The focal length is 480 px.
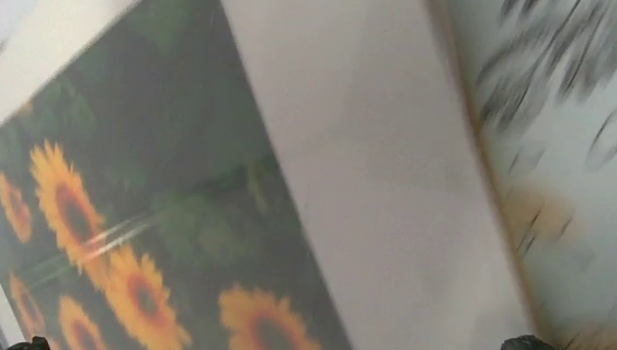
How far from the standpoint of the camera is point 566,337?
0.108m

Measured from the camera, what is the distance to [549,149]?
0.098 meters

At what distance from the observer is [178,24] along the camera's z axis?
0.461 ft

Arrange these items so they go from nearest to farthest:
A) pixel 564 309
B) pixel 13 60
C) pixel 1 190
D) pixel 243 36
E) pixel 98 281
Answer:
pixel 564 309 → pixel 243 36 → pixel 13 60 → pixel 98 281 → pixel 1 190

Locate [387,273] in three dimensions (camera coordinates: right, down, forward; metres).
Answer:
(0.021, 0.027, 0.130)

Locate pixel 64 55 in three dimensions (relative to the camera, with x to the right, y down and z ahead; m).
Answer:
(-0.098, -0.048, 0.183)

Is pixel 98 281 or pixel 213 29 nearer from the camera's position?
pixel 213 29

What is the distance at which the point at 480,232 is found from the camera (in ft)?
0.365

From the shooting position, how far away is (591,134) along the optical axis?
0.093 meters

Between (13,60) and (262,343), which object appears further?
(13,60)

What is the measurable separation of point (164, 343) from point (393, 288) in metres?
0.133

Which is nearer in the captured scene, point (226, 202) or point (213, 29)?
point (213, 29)

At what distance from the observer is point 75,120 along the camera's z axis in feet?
0.638

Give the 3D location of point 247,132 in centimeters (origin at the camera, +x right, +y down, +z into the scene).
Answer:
(-1.8, -1.2, 13.9)

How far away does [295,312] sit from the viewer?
154 mm

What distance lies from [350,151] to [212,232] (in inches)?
2.67

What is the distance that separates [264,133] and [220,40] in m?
0.029

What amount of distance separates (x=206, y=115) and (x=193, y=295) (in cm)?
7.9

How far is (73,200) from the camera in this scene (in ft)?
0.722

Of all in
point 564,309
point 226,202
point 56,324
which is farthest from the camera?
point 56,324

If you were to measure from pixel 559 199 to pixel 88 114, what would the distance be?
16.8cm

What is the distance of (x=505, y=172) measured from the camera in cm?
10.4
